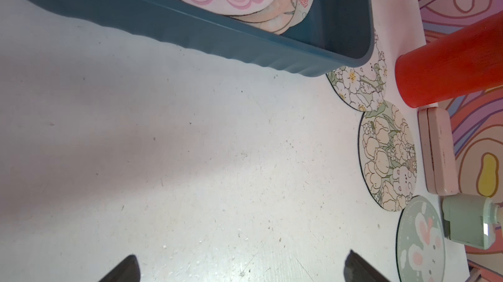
With the camera held level facing north, which way from centre lies the grey-green rabbit coaster @ (420, 253), west or east? east
If a pan meant to centre the pale floral coaster @ (387, 156) went the wrong way, which edge of the view would the pale floral coaster @ (387, 156) drift toward, right or left? right
